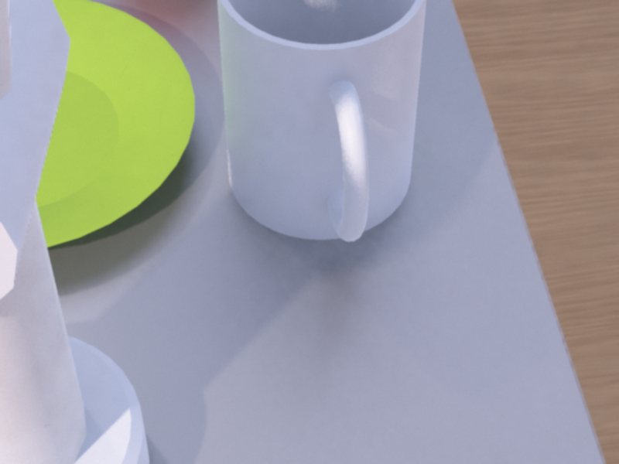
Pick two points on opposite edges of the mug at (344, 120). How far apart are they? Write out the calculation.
Real span ~ 8.1 cm
Edge pixels: (225, 120), (415, 120)
Span in pixels = 415 - 225 = 190 px
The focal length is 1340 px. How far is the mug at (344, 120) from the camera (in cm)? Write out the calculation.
Distance = focal length * real span / span in pixels = 1340 * 8.1 / 190 = 57.1 cm
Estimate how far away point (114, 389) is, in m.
0.501
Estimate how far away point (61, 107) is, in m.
0.640
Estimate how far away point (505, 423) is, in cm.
53.3
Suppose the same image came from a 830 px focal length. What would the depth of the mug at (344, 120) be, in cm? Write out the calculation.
Distance = focal length * real span / span in pixels = 830 * 8.1 / 190 = 35.4 cm
